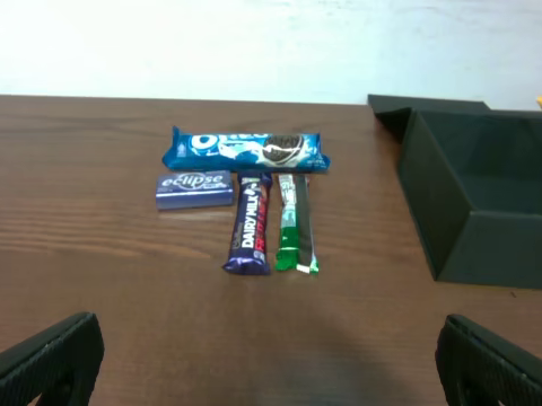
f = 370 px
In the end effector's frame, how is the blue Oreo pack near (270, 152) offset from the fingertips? 0.1 inches to the right; 2.2 inches down; 12.7 inches forward
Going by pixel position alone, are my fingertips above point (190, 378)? yes
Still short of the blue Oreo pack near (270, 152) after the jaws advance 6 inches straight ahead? yes
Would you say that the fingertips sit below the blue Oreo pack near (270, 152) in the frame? yes
